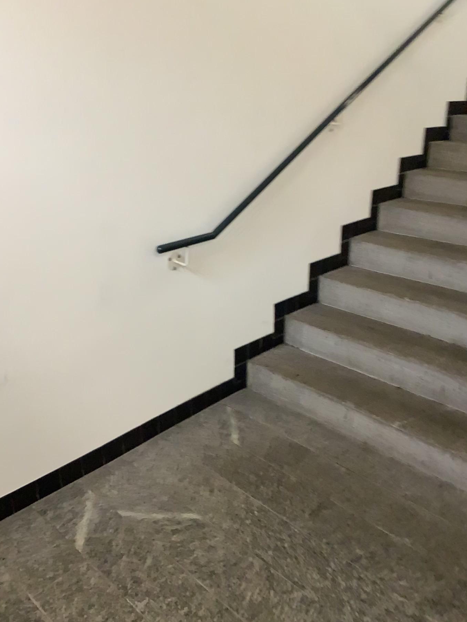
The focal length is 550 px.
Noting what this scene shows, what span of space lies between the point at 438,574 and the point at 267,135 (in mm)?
1896

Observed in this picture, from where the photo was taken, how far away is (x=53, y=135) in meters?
1.79

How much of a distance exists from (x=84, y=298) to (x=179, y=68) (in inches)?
37.3

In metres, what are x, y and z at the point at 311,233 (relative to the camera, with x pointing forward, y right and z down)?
(3.04, 0.43, -0.43)

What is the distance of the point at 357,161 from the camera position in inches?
126

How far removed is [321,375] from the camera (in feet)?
8.94

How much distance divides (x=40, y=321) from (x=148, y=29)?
1108 mm

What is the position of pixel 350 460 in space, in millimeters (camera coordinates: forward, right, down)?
(2338, 491, 629)

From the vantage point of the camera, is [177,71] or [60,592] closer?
[60,592]

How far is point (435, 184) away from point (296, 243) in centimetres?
118

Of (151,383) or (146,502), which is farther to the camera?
(151,383)

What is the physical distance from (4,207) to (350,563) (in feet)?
5.29

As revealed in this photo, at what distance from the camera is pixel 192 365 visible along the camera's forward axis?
2609 millimetres

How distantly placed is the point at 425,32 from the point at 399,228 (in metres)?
1.23

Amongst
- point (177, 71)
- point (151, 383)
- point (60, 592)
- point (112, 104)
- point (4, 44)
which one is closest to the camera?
point (4, 44)

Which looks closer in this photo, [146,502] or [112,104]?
[112,104]

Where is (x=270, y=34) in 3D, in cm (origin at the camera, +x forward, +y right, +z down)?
(239, 16, -121)

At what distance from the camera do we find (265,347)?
2.93 metres

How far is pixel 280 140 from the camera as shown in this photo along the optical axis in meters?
2.63

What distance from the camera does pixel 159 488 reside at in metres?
2.18

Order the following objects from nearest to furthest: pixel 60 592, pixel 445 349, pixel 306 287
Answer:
pixel 60 592
pixel 445 349
pixel 306 287

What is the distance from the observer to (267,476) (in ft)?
7.37

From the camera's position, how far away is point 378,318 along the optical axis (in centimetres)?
291
